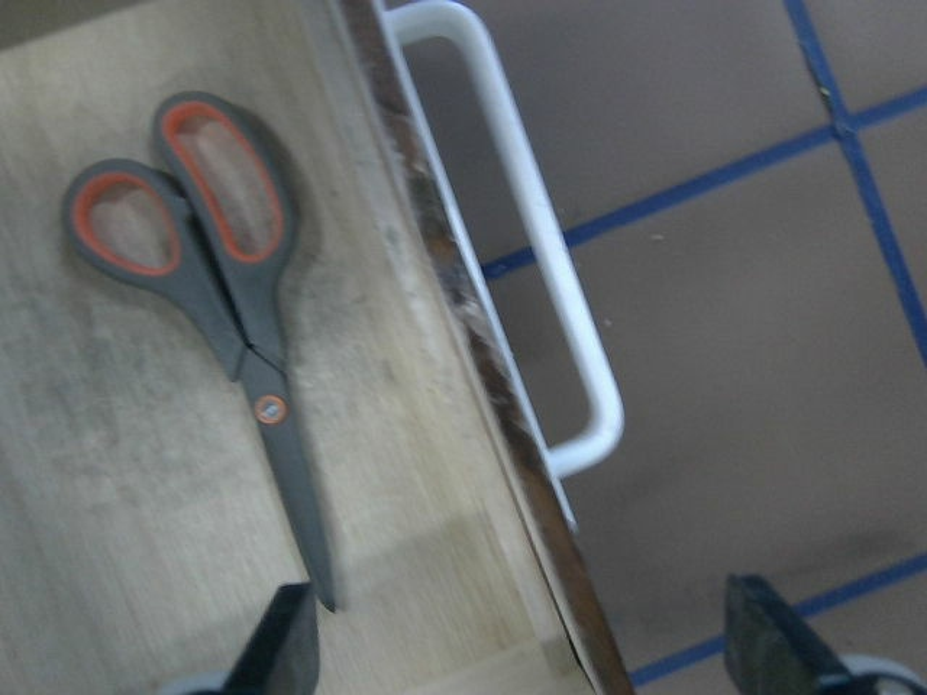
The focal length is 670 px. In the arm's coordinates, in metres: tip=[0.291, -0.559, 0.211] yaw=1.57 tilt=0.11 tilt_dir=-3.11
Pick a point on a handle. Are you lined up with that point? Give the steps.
Handle: pixel (413, 22)
Spot straight below the gripper: (505, 523)
Offset right in the picture ≈ -0.027 m
Offset up in the picture ≈ 0.165 m
Picture right, in the arm's axes = (cos(yaw), sin(yaw)) = (cos(1.57), sin(1.57)) = (0.001, 1.000)
Picture up, in the arm's axes = (-sin(yaw), cos(yaw)) = (-1.000, 0.001)
Move = offset right × picture right + offset up × picture up = -0.027 × (0.001, 1.000) + 0.165 × (-1.000, 0.001) = (-0.165, -0.027) m
Target = tip + move = (0.291, -0.559) + (-0.165, -0.027) = (0.126, -0.586) m
Length of the move = √((-0.165)² + (-0.027)²) = 0.167 m
Lined up (within 0.02 m)? 0.167 ≥ 0.02, so no
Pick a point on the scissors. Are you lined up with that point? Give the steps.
Scissors: pixel (204, 242)
Spot straight below the gripper: (505, 523)
Offset right in the picture ≈ -0.107 m
Offset up in the picture ≈ 0.100 m
Picture right, in the arm's axes = (cos(yaw), sin(yaw)) = (cos(1.57), sin(1.57)) = (0.001, 1.000)
Picture up, in the arm's axes = (-sin(yaw), cos(yaw)) = (-1.000, 0.001)
Move = offset right × picture right + offset up × picture up = -0.107 × (0.001, 1.000) + 0.100 × (-1.000, 0.001) = (-0.100, -0.107) m
Target = tip + move = (0.291, -0.559) + (-0.100, -0.107) = (0.191, -0.666) m
Length of the move = √((-0.100)² + (-0.107)²) = 0.146 m
Lined up (within 0.02 m)? 0.146 ≥ 0.02, so no
